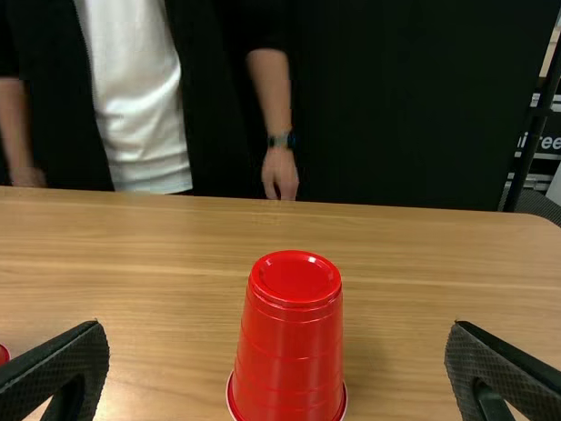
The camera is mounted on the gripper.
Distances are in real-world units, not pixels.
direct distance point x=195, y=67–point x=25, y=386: 0.611 metres
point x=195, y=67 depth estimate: 0.601 metres
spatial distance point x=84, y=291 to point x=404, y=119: 0.687 metres
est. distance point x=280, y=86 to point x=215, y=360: 0.471 metres
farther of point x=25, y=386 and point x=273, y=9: Point x=273, y=9
